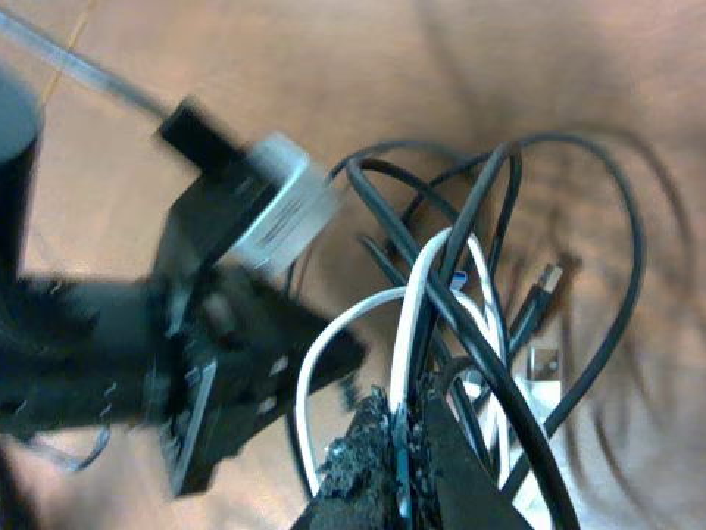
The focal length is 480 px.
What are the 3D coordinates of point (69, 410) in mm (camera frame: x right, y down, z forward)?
(-94, 48, 166)

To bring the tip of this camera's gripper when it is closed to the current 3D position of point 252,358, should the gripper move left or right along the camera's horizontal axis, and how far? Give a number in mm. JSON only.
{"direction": "left", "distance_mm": 42}

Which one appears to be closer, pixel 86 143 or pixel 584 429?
pixel 584 429

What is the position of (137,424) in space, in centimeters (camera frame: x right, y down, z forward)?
(-8.0, 6.0, 18.4)

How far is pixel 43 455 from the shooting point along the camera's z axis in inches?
19.34

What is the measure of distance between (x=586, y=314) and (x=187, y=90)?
1.476 ft

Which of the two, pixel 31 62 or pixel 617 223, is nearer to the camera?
pixel 617 223

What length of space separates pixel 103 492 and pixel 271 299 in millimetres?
315

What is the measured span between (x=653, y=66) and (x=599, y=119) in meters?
0.034

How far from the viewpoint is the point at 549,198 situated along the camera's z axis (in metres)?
0.238

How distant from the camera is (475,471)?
6.4 cm

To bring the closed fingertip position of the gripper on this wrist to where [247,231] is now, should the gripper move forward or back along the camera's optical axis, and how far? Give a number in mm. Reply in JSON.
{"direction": "forward", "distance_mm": 72}

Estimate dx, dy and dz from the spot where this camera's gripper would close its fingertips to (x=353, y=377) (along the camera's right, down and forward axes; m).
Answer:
(-0.006, 0.031, 0.186)

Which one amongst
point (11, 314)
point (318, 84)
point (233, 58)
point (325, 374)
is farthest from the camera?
point (233, 58)

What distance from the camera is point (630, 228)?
0.210 meters

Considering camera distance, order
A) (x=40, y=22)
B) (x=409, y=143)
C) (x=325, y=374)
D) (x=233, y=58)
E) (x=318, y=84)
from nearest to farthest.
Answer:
(x=325, y=374), (x=409, y=143), (x=318, y=84), (x=233, y=58), (x=40, y=22)

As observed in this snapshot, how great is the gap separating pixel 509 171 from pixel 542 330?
88 millimetres

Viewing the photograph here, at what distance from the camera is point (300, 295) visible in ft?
1.079

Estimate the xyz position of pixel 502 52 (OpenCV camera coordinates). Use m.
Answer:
(0.090, -0.127, 0.278)

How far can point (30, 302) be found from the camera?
6.06 inches

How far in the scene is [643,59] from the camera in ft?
0.739

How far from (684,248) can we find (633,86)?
8.7 cm

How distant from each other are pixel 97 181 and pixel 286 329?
1.574 ft

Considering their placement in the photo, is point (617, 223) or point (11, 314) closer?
point (11, 314)

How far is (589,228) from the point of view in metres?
0.221

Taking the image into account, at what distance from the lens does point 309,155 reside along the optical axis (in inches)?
14.16

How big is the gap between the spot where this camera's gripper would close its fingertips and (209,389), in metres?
0.087
